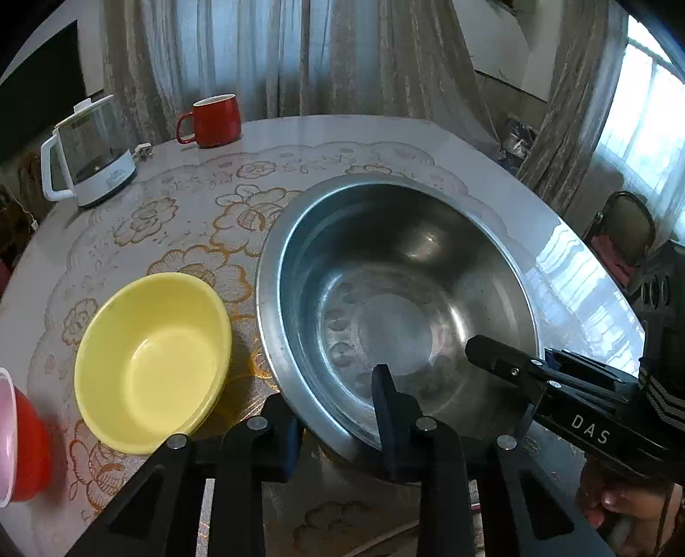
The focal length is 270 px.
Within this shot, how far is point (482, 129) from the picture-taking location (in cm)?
147.8

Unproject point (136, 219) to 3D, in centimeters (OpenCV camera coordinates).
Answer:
(-25.8, -8.0, 26.1)

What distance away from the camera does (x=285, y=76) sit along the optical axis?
1206 mm

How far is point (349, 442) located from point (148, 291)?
6.26 inches

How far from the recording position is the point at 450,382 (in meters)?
0.158

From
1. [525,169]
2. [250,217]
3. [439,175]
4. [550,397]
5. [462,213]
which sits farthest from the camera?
[525,169]

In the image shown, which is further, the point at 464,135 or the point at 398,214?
the point at 464,135

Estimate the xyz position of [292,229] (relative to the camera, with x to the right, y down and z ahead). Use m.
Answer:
(-0.023, -0.023, 0.123)

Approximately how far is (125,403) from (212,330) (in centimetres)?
8.6

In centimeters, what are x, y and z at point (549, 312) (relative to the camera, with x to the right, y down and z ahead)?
(20.7, 2.9, 21.0)

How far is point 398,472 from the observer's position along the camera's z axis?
0.196 feet

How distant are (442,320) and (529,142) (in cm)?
247.8

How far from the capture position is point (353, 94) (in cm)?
131.2

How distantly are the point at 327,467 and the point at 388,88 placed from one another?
167.8cm

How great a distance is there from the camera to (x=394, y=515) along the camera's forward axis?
0.341ft

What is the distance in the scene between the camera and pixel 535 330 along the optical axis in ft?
0.464

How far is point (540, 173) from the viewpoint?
64.71 inches

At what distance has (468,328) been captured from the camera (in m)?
0.175

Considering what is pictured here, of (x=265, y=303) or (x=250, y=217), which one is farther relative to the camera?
(x=250, y=217)

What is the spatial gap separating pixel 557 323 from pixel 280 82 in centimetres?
166.8

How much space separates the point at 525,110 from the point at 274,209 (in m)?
2.740

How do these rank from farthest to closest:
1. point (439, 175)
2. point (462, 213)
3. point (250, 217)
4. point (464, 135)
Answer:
point (464, 135), point (439, 175), point (250, 217), point (462, 213)
